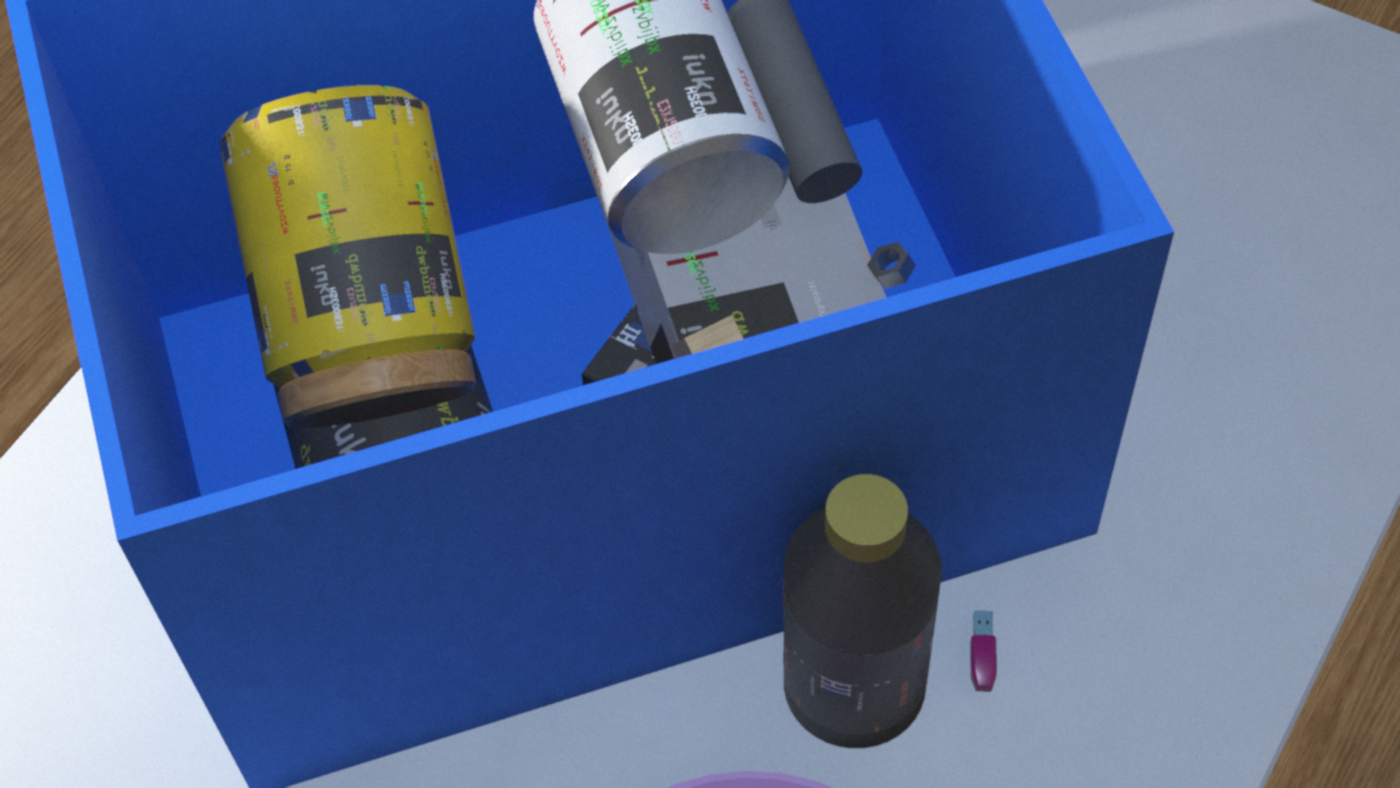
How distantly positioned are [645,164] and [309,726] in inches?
10.35

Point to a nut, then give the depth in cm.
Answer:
(887, 257), 88.7 cm

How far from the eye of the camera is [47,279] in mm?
2166

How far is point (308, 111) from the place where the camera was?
2.670 feet

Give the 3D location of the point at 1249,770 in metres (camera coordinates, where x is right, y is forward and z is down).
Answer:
(0.227, 0.884, 0.155)

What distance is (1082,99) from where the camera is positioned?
79.6 cm

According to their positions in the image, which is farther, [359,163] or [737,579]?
[737,579]

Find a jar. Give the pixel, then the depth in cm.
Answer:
(349, 255), 80.9 cm

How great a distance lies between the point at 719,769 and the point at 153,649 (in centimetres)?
25.2

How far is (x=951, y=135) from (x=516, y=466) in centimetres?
31.2

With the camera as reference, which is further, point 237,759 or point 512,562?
point 237,759

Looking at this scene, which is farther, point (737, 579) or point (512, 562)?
point (737, 579)

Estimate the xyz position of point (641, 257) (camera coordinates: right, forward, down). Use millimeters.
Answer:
(-24, 881, -56)

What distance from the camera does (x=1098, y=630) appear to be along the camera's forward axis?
0.921 m

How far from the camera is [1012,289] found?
2.487 ft

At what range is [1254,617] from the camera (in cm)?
92.2

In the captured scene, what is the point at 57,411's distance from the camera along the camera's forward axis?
0.998m

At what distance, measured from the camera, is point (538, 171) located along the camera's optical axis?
1024mm

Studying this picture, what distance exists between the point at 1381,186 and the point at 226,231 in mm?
554
